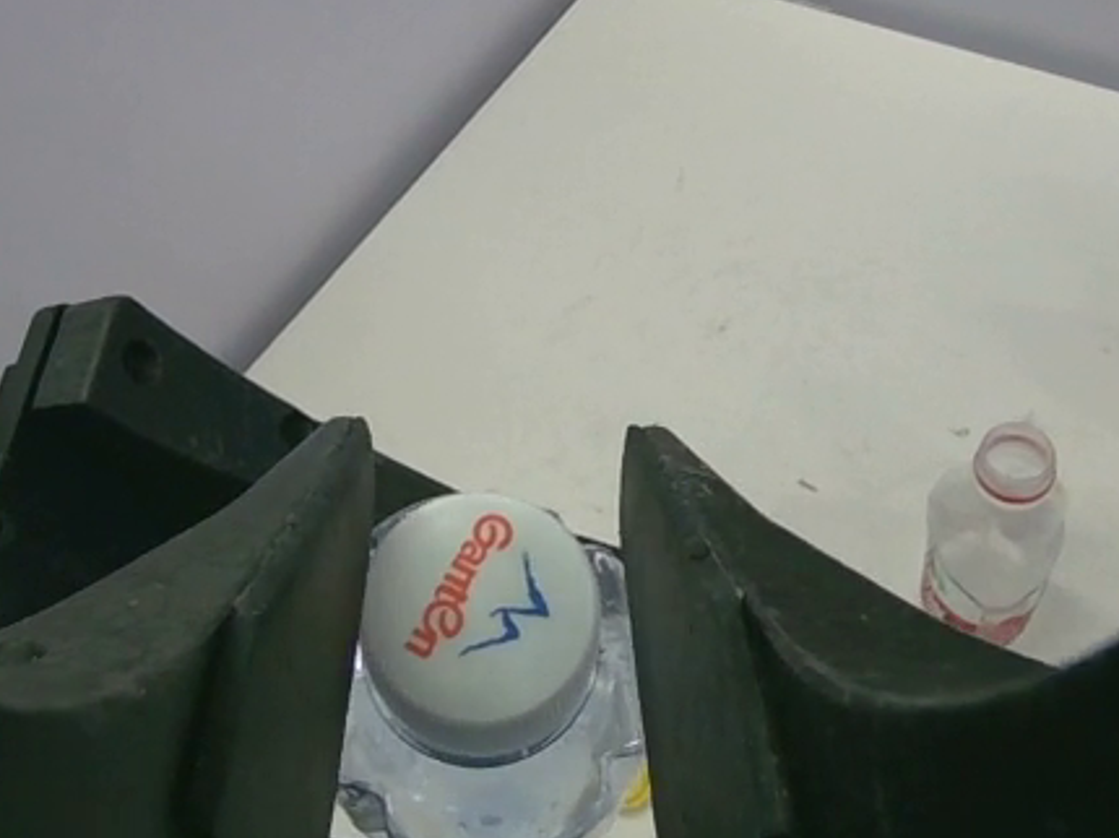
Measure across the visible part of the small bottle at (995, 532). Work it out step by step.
Real size ≈ 5.7 cm
Opposite edges: (927, 528), (1062, 536)
Size in the image = √((1062 − 927)² + (536 − 528)²) = 135 px
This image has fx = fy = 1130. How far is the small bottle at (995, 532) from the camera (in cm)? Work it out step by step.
Depth = focal length × real size / size in the image = 1130 × 5.7 / 135 = 47.7 cm
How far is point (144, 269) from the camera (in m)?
0.75
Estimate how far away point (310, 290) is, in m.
0.87
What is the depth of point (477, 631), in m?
0.14
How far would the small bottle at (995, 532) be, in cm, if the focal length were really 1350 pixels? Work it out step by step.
Depth = focal length × real size / size in the image = 1350 × 5.7 / 135 = 57.0 cm
